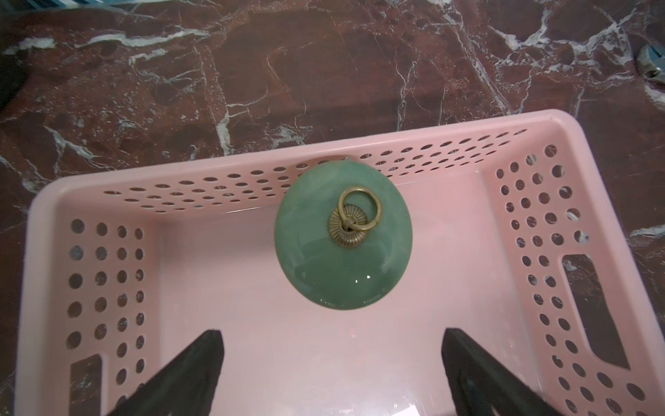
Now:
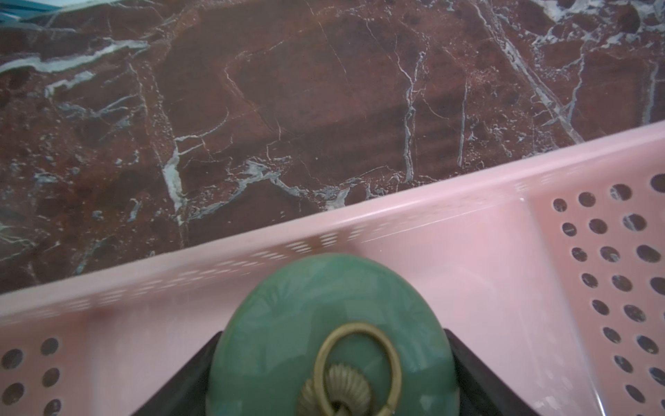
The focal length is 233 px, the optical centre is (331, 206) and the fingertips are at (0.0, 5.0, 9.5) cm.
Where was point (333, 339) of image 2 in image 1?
[348, 191]
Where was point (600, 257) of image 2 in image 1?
[520, 206]
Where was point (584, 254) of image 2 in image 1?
[512, 206]
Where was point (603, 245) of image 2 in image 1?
[522, 197]
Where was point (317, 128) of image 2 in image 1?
[333, 108]
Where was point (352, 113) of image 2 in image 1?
[360, 100]
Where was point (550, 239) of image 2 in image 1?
[494, 200]
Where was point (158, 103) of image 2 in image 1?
[215, 78]
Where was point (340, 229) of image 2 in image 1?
[350, 152]
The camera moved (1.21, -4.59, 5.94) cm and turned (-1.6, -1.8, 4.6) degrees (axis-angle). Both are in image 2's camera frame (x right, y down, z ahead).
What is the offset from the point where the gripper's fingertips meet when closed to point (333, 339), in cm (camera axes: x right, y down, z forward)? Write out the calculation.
Match in image 1: (348, 191)
Lens distortion: small
With the camera's turn undone = (348, 191) rotated by (1.6, 1.8, -4.6) degrees = (354, 183)
Shift in y = 183 − 339 = -156 px
Pixels from centre = 183 − 206 = -23 px
Depth = (focal length × move down − pixels from centre × move ahead) / shift = (233 × (-4.59) − (-23) × 5.94) / (-156) = (-1069.47 − (-136.62)) / (-156) = -932.85 / (-156) = 6.0 cm
Right of the camera ≈ 0.0 cm
Down from the camera ≈ 3.2 cm
From the fingertips = (right, down, depth) − fingertips = (0.0, 3.2, 6.0) − (0.0, 5.0, 9.5) = (0.0, -1.8, -3.5) cm
Is that point where the fingertips would close? no
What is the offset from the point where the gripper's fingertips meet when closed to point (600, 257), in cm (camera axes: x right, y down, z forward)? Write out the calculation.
Match in image 1: (520, 206)
Lens distortion: small
With the camera's turn undone = (520, 206) rotated by (1.6, 1.8, -4.6) degrees = (532, 184)
Shift in y = 184 − 257 = -73 px
Pixels from centre = 184 − 206 = -22 px
Depth = (focal length × move down − pixels from centre × move ahead) / shift = (233 × (-4.59) − (-22) × 5.94) / (-73) = (-1069.47 − (-130.68)) / (-73) = -938.79 / (-73) = 12.9 cm
Right of the camera ≈ 14.9 cm
Down from the camera ≈ 2.6 cm
From the fingertips = (right, down, depth) − fingertips = (14.9, 2.6, 12.9) − (0.0, 5.0, 9.5) = (14.9, -2.4, 3.4) cm
Is that point where the fingertips would close? no
